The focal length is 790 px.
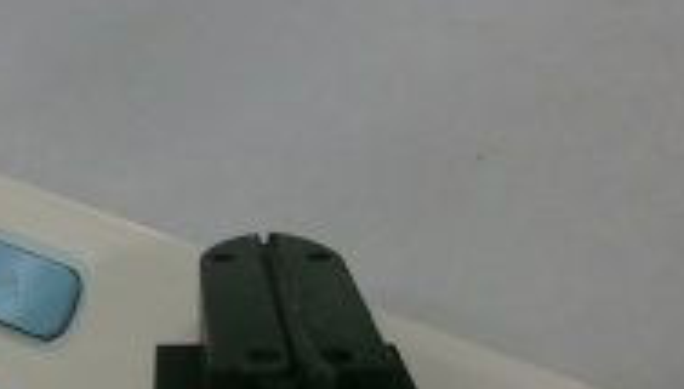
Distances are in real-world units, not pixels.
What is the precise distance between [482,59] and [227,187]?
5.5 cm

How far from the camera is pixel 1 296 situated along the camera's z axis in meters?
0.110

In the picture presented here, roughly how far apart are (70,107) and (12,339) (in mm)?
57

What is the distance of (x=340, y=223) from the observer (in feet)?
0.490

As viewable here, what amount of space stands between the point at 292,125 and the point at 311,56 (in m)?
0.015

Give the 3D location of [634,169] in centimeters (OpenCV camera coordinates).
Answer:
(5.2, -0.4, 15.7)

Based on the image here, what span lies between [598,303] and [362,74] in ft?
0.197

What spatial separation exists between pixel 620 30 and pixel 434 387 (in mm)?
85

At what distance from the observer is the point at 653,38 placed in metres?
0.164

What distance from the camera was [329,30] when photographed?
160mm

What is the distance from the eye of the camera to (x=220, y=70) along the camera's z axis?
0.511ft

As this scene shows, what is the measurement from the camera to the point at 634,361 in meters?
0.147

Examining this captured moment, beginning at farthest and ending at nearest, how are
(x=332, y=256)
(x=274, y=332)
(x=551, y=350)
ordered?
1. (x=551, y=350)
2. (x=332, y=256)
3. (x=274, y=332)

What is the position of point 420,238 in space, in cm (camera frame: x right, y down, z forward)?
(1.4, 0.8, 15.0)

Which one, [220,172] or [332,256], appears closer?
[332,256]

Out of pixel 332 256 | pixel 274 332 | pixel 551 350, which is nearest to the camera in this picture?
pixel 274 332

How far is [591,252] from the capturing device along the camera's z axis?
15.2 centimetres

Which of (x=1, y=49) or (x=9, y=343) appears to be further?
(x=1, y=49)

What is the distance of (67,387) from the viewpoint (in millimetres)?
110

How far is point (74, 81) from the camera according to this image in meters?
0.153

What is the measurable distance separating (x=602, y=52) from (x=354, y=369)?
0.348ft

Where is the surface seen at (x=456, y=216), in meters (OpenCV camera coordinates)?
(0.020, 0.004, 0.152)

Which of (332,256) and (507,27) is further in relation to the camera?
(507,27)
